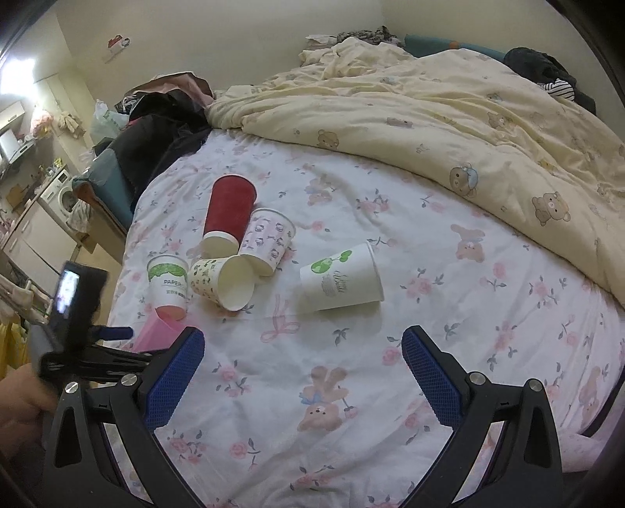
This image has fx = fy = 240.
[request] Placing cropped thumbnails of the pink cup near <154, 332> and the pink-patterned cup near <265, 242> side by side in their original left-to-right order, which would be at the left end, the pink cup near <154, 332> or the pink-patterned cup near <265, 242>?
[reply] the pink cup
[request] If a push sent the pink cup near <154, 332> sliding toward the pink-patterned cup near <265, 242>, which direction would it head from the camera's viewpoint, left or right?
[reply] right
